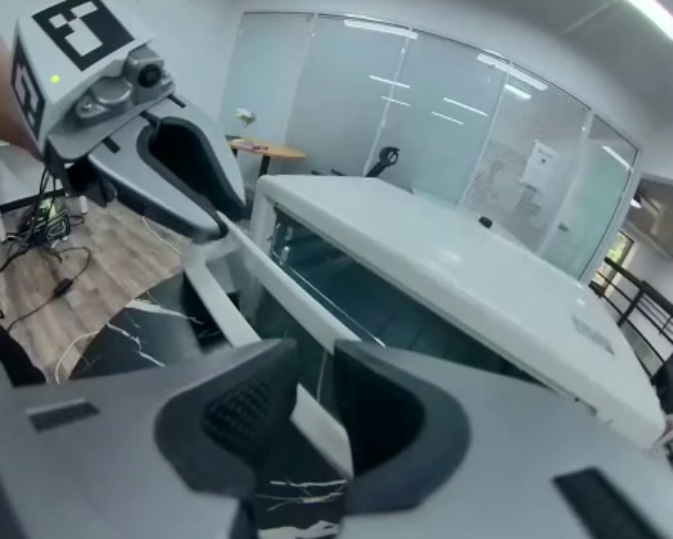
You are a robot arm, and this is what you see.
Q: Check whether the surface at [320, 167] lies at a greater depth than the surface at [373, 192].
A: Yep.
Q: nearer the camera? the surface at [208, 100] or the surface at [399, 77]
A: The surface at [399, 77].
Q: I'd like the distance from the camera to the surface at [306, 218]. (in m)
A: 0.20 meters.
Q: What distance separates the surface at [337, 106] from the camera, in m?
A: 2.16 meters.
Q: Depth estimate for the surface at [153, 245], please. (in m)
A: 1.38 meters.
